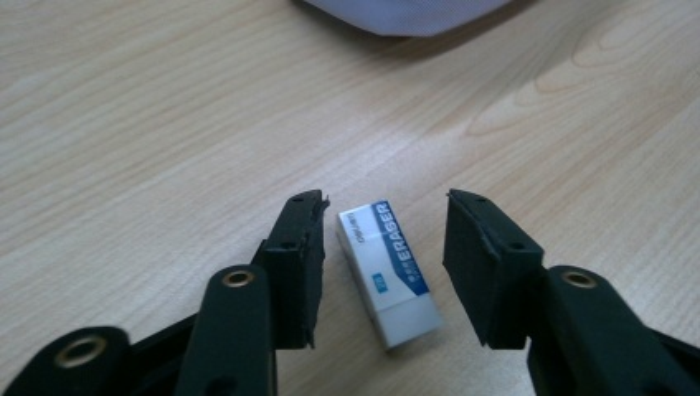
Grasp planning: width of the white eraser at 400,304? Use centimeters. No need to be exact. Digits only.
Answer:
2
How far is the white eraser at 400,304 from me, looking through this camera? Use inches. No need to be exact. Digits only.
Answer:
4
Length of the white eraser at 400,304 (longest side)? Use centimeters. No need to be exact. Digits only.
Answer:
4
